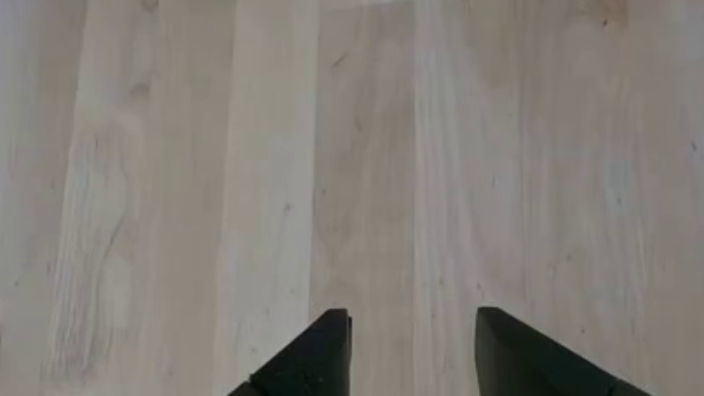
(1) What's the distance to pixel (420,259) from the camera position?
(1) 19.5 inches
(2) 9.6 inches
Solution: 2
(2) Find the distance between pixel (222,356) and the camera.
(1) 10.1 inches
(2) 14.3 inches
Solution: 1
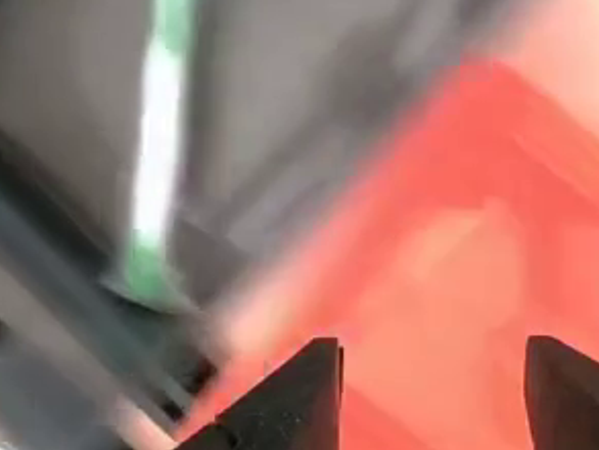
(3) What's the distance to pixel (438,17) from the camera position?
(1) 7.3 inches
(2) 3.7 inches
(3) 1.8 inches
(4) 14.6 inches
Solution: 1
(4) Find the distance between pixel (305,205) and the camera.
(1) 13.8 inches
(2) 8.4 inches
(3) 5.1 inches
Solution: 2
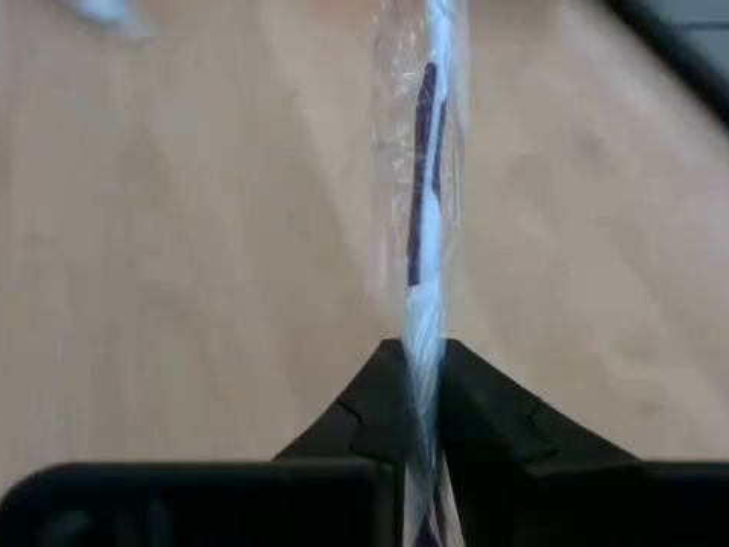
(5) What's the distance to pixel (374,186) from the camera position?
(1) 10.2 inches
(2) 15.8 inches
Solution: 1
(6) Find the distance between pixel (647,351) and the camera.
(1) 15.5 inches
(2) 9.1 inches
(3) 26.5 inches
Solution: 2
